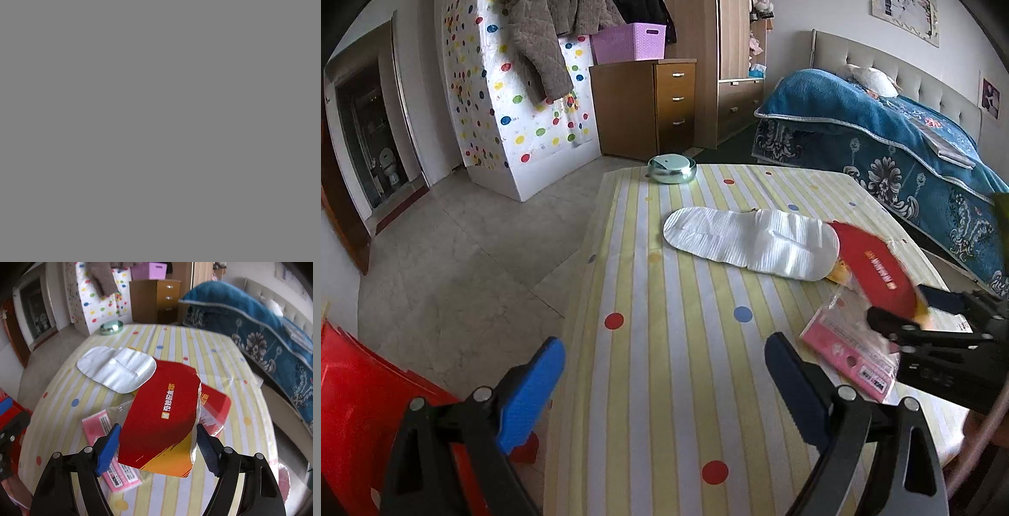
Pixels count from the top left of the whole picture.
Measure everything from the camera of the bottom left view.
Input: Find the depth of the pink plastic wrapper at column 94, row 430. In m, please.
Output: 0.126 metres
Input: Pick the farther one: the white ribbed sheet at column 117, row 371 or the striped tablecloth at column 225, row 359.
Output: The striped tablecloth
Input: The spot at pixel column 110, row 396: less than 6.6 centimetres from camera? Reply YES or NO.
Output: NO
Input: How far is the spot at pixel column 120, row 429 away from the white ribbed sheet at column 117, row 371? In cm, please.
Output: 9.2 centimetres
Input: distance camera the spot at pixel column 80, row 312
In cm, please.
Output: 90.8 centimetres
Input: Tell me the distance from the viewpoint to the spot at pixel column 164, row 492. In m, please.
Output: 0.092 metres
